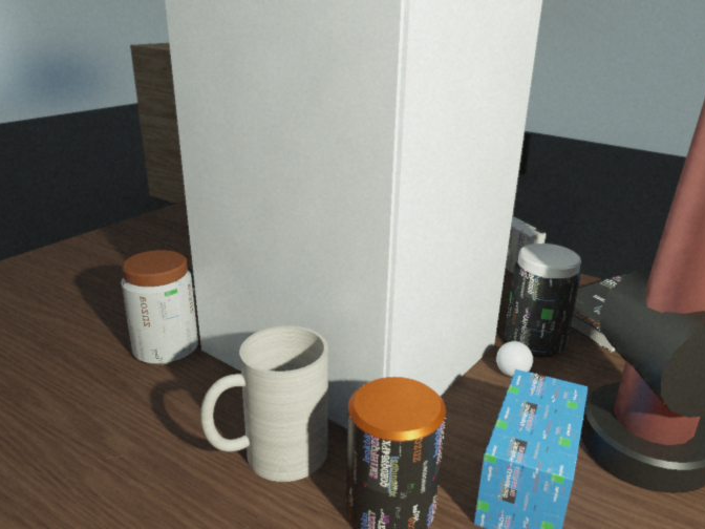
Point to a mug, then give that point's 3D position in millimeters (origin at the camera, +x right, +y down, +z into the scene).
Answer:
(278,403), at (-60, 113, 489)

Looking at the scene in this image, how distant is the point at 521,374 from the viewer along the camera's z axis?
1.776 ft

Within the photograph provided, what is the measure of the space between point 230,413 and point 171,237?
1.578ft

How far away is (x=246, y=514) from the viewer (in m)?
0.492

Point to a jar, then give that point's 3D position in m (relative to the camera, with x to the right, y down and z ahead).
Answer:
(542, 298), at (0.216, 0.039, 0.663)

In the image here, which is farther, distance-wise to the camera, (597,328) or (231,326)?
(597,328)

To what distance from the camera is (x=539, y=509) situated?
446mm

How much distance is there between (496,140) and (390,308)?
20.0 centimetres

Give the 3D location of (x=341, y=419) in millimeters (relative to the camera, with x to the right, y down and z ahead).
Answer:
(-11, 152, 587)

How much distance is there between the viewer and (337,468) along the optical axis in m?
0.538

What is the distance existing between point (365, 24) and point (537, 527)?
399 millimetres

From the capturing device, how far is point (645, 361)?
18.85 inches

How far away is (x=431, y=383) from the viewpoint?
1.989 feet

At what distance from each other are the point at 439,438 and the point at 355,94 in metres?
0.264

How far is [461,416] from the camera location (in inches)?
23.74

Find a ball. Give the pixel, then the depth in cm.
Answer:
(514, 358), 64.3 cm

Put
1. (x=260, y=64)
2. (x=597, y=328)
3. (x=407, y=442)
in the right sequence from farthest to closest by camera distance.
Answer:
(x=597, y=328) → (x=260, y=64) → (x=407, y=442)

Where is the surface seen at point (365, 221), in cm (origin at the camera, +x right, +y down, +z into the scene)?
(1.1, -3.4, 48.4)

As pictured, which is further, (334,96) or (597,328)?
(597,328)

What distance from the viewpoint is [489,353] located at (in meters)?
0.708
